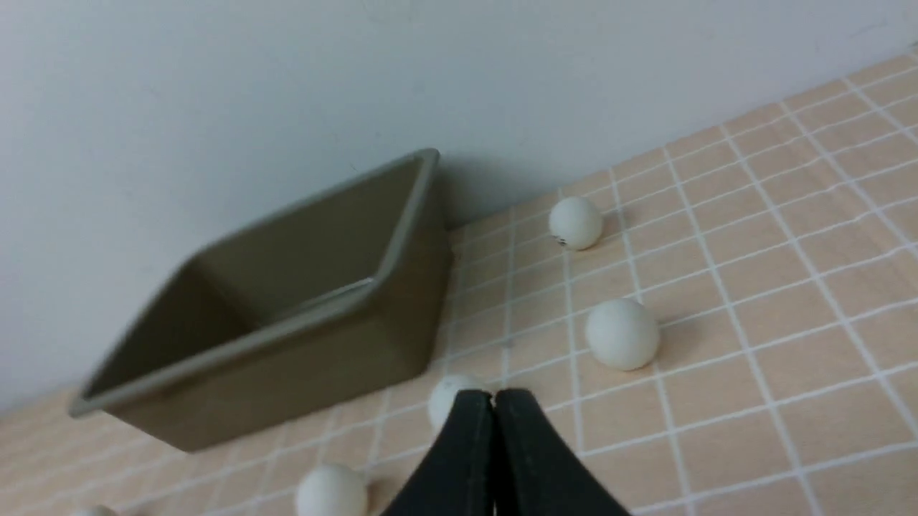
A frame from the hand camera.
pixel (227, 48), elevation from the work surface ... 24 cm
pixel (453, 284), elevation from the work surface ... 0 cm
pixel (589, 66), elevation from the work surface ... 9 cm
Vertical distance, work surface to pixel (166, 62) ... 26 cm
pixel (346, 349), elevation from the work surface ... 5 cm
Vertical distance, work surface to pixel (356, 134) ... 12 cm
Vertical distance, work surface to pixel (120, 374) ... 8 cm
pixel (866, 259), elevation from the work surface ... 0 cm
